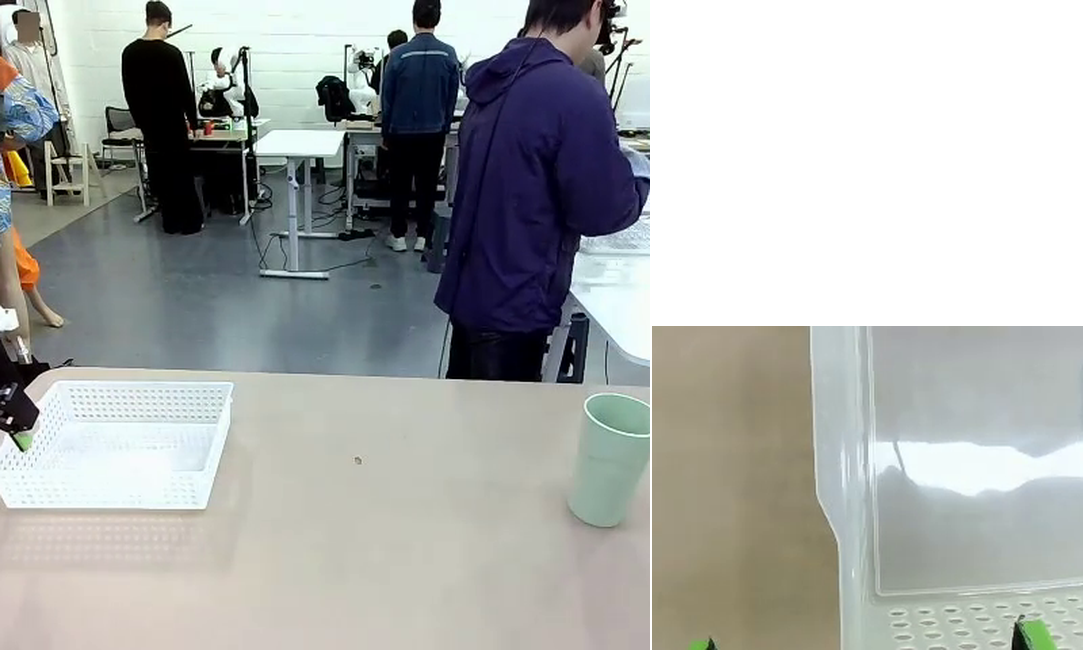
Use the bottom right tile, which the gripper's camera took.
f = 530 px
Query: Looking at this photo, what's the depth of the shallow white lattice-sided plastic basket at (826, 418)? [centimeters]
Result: Looks like 16 centimeters.
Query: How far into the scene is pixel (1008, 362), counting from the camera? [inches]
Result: Maybe 9 inches.
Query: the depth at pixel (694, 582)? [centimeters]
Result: That's 24 centimeters.
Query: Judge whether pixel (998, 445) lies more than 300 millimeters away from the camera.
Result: Nope
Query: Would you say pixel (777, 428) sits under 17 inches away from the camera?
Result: Yep
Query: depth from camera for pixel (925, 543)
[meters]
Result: Approximately 0.24 meters.
